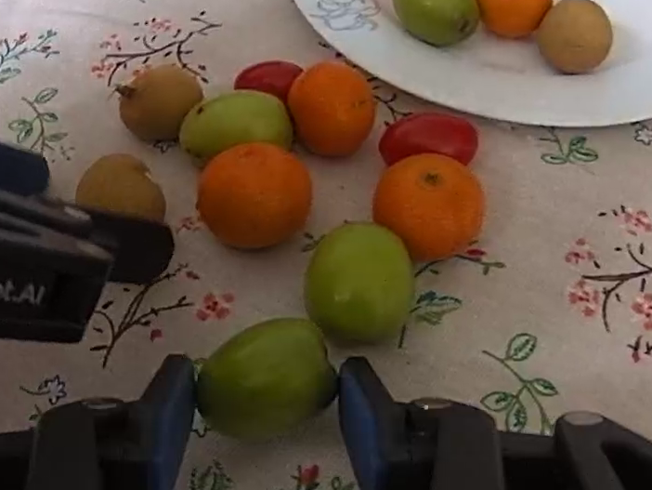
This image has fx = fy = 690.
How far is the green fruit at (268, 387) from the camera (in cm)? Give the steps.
Real size ≈ 2.3 cm
Endpoints: (238, 333), (291, 428)
Apparent size = √((291 - 238)² + (428 - 333)²) = 109 px
Distance from the camera = focal length · real size / apparent size = 690 · 2.3 / 109 = 14.6 cm
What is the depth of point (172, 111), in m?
0.232
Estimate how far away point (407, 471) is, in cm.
9.2
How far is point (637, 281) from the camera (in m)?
0.182
